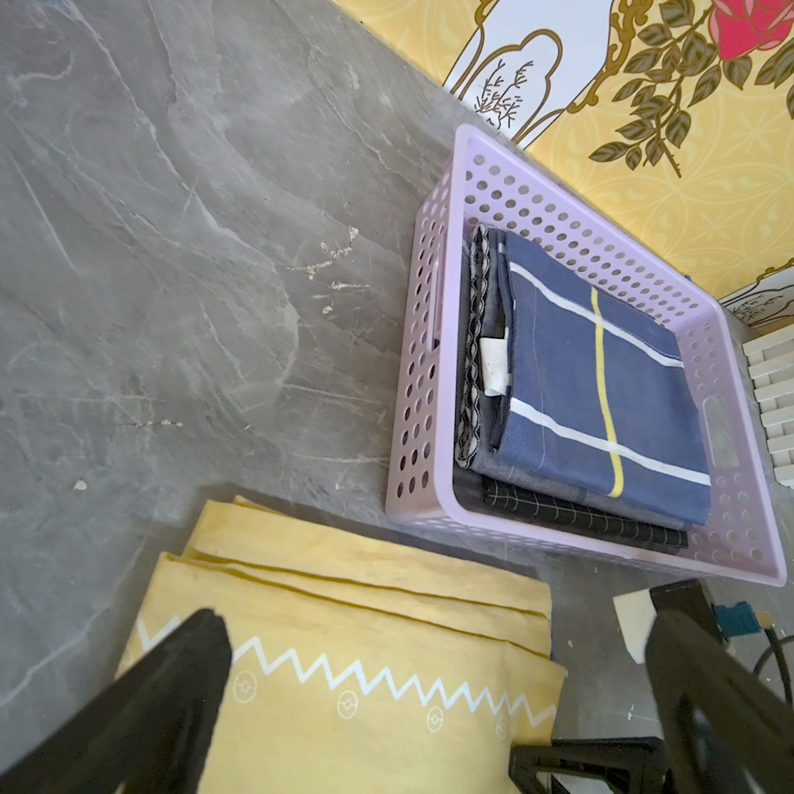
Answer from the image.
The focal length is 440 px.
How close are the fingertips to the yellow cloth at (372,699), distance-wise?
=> Approximately 16.3cm.
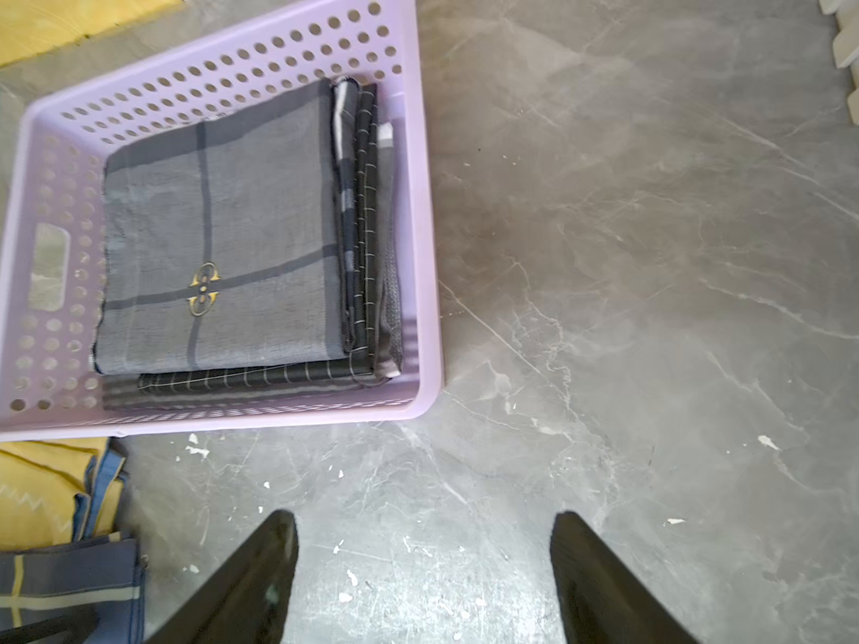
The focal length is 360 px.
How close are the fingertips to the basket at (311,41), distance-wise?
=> Approximately 30.3cm.
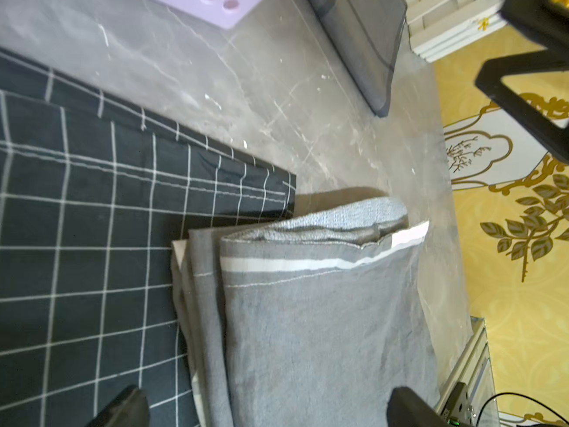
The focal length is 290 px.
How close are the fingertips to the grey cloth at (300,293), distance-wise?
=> Approximately 9.1cm.
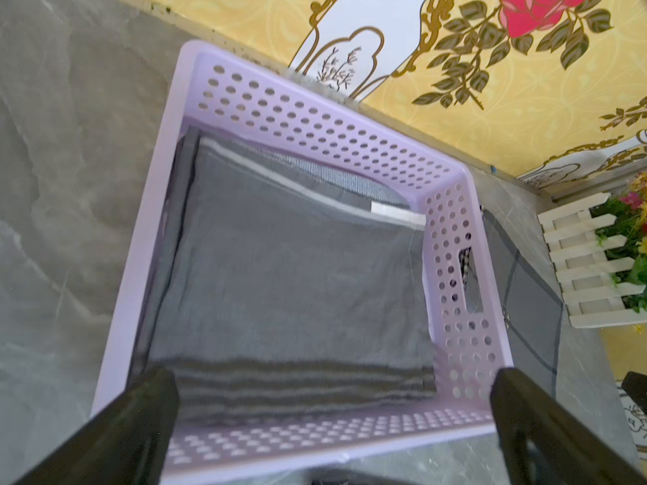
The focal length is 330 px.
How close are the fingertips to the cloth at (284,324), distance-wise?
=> Approximately 18.5cm.
